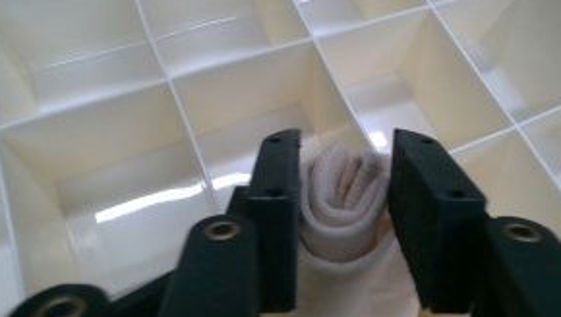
Question: camera to the surface at (184,97) distance pls
A) 345 mm
B) 724 mm
C) 165 mm
D) 79 mm
Answer: C

Question: Which has the larger distance to the camera, the surface at (389,203) or the surface at (554,196)?
A) the surface at (554,196)
B) the surface at (389,203)
Answer: A

Question: Estimate the camera's range to the surface at (101,149).
A) 174 mm
B) 46 mm
C) 89 mm
Answer: A

Question: How far off is the surface at (500,45) from whoever took this picture?
A) 115 mm
B) 215 mm
C) 61 mm
D) 33 mm
Answer: B

Question: I want to know how far the surface at (461,53) is from the camera.
A) 167 mm
B) 82 mm
Answer: A

Question: In three-dimensional space, how far apart are the surface at (461,53) and the surface at (554,196)?
A) 41 mm
B) 26 mm
C) 104 mm
D) 66 mm
Answer: D

